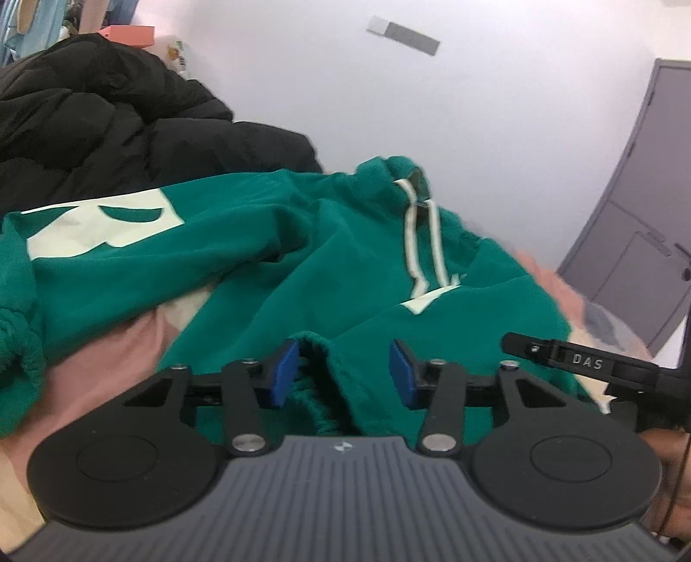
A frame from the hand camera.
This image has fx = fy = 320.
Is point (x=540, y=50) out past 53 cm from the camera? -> Yep
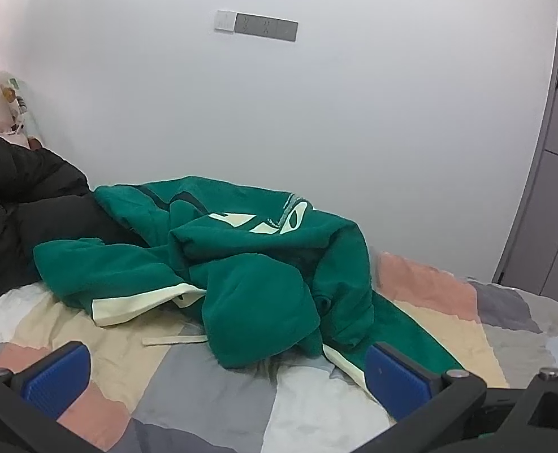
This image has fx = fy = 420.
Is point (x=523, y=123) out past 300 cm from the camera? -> Nope
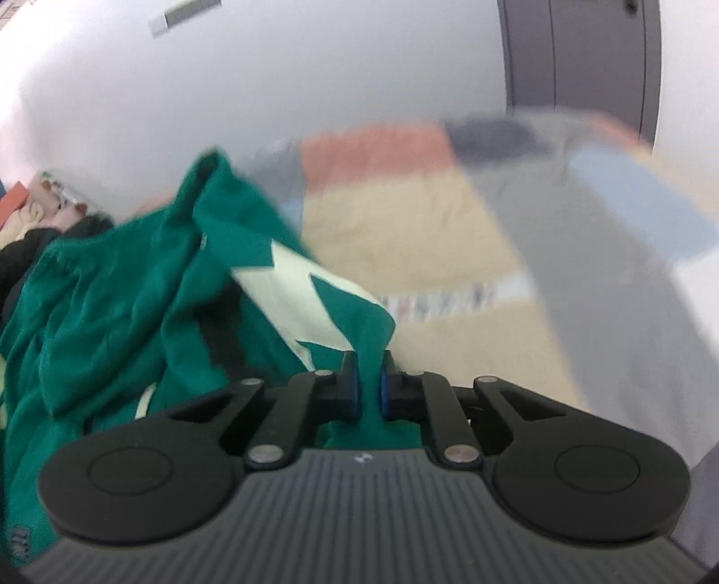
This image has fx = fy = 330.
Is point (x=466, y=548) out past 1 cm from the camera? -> Yep
